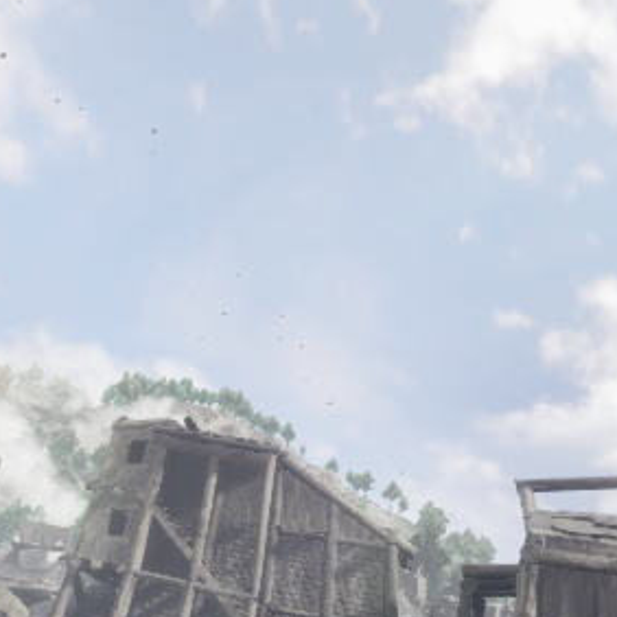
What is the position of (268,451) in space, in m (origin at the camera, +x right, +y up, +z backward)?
(-1.80, -5.68, -28.37)

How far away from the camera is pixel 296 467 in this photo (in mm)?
30230

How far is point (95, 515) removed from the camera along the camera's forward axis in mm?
27543

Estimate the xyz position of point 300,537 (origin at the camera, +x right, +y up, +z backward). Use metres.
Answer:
(-0.51, -9.17, -28.98)

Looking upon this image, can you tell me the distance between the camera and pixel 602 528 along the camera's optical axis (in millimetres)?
22420

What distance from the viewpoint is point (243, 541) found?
29.0 m

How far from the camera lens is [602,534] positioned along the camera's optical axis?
21620 mm

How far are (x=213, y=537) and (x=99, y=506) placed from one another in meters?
4.79

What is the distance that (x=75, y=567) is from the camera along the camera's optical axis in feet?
87.0

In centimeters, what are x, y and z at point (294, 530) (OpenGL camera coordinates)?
(-78, -895, -2909)

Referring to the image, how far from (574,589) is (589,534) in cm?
173

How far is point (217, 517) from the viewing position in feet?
96.4

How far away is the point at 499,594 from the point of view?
1152 inches

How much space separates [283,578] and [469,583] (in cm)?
714

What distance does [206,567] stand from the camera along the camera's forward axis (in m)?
26.3
